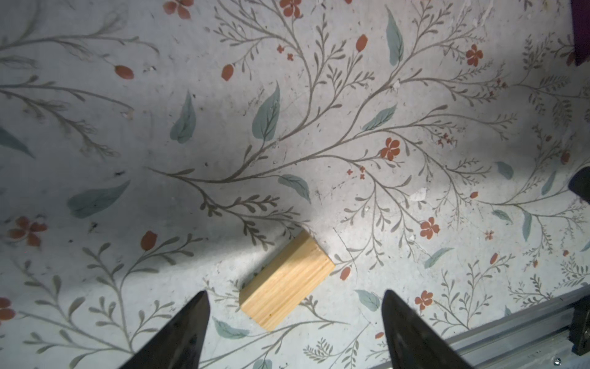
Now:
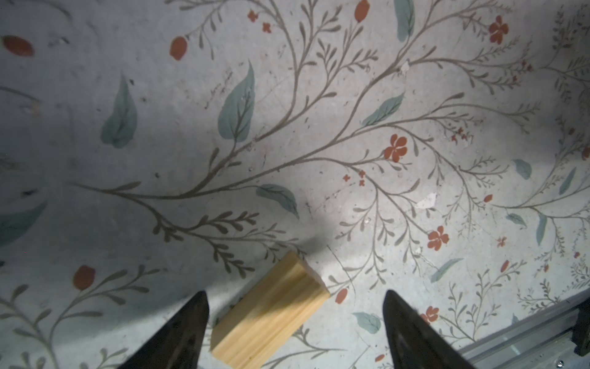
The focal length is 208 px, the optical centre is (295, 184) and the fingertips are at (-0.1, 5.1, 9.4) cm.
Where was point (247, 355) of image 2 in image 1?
[268, 312]
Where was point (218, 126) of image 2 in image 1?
[252, 128]
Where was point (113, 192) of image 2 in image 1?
[175, 175]
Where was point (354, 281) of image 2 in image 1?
[356, 261]
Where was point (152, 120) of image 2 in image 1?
[205, 123]
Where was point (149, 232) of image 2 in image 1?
[197, 208]
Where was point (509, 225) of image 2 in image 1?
[495, 220]
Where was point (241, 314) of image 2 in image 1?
[263, 280]
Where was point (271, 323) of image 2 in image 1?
[287, 287]
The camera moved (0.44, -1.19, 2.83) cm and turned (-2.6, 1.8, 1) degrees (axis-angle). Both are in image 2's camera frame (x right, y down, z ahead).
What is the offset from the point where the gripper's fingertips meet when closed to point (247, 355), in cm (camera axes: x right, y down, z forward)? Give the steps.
Match in image 1: (268, 312)
Lens distortion: small
With the camera's turn undone = (268, 312) rotated by (2.6, -1.8, -1) degrees = (264, 300)
Parallax in y = 300 - 355 = -55 px
Pixels from centre = 300 - 184 = 116 px
Depth = (focal length · move down - pixels from centre · move ahead) / parallax = (208 · (-1.19) - 116 · 2.83) / (-55) = (-247.52 - 328.28) / (-55) = -575.8 / (-55) = 10.5 cm
Right of the camera ≈ -2.4 cm
Down from the camera ≈ 8.1 cm
Offset = (right, down, depth) - fingertips = (-2.4, 8.1, 10.5) - (-0.1, 5.1, 9.4) = (-2.3, 3.0, 1.1) cm
If I closed now, would that point be between the fingertips? no
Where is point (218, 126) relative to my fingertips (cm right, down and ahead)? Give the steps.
Match in image 1: (252, 128)
Lens distortion: small
With the camera's turn undone = (252, 128) rotated by (2.6, -1.8, -1) degrees = (243, 118)
Parallax in x = 243 - 218 = 25 px
Pixels from centre = 243 - 295 = -52 px
Depth = (focal length · move right - pixels from centre · move ahead) / parallax = (208 · 0.44 - (-52) · 2.83) / 25 = (91.52 - (-147.16)) / 25 = 238.68 / 25 = 9.5 cm
Right of the camera ≈ -3.5 cm
Down from the camera ≈ -2.5 cm
Offset = (right, down, depth) - fingertips = (-3.5, -2.5, 9.5) - (-0.1, 5.1, 9.4) = (-3.4, -7.6, 0.1) cm
If I closed now, would that point be between the fingertips? no
